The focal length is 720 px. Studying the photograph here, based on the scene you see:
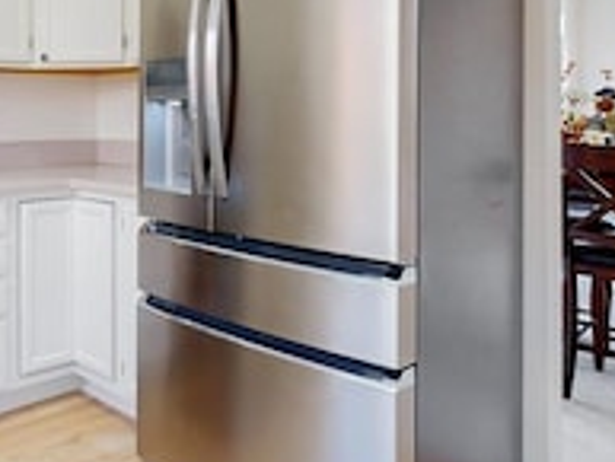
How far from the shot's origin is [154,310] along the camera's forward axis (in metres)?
2.38

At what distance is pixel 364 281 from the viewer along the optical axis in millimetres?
1927

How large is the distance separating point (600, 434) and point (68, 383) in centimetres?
202

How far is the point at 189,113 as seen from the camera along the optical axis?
2119 mm

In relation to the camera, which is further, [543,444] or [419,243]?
[543,444]

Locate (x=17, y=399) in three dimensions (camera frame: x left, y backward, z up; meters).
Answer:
(1.18, -2.83, -0.69)

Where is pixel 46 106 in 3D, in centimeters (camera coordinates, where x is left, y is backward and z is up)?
(133, -341, 62)

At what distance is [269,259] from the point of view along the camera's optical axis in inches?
81.6

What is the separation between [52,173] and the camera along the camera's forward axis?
3.14 meters

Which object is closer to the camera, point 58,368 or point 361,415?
point 361,415

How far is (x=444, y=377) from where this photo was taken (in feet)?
6.96

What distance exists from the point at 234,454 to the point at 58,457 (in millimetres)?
733

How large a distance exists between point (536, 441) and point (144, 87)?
1608 millimetres

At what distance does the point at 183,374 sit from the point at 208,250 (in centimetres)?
41

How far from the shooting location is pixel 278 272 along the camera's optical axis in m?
2.04

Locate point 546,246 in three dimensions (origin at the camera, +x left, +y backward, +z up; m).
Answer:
(-0.65, -2.50, -0.02)

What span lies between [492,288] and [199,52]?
1.06 meters

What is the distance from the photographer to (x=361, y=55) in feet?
6.08

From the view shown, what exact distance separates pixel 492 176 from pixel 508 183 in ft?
0.39

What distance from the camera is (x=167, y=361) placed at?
235 cm
